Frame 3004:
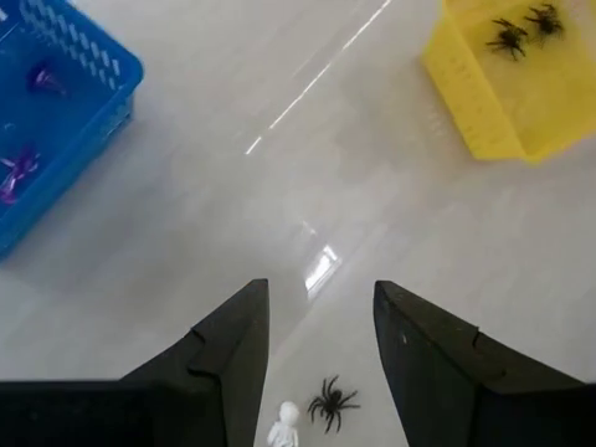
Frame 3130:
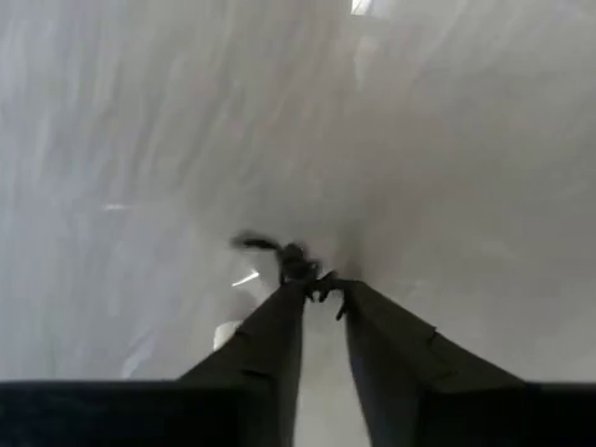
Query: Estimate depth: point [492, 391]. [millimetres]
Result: 43 millimetres.
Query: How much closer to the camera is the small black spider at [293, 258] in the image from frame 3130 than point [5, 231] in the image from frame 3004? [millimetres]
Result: 82 millimetres.
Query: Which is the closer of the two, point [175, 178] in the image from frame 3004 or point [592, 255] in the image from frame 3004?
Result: Point [175, 178] in the image from frame 3004.
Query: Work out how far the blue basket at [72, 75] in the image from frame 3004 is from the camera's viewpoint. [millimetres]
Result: 239 millimetres.
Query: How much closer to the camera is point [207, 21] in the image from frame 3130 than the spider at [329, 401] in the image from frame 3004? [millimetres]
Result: 182 millimetres.
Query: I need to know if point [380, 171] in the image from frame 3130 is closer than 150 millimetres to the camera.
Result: Yes.
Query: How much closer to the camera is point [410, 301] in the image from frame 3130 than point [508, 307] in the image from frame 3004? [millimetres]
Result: 177 millimetres.
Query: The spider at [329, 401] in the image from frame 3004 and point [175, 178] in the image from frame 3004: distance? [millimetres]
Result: 172 millimetres.
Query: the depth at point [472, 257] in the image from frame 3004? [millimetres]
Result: 284 millimetres.
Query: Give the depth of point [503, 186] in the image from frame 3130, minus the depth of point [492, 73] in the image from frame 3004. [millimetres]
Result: -202 millimetres.
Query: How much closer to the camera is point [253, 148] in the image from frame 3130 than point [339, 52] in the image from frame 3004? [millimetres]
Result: 192 millimetres.
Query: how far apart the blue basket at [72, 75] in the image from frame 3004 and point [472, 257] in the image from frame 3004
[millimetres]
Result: 287 millimetres.
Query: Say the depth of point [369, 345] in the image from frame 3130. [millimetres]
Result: 82 millimetres.
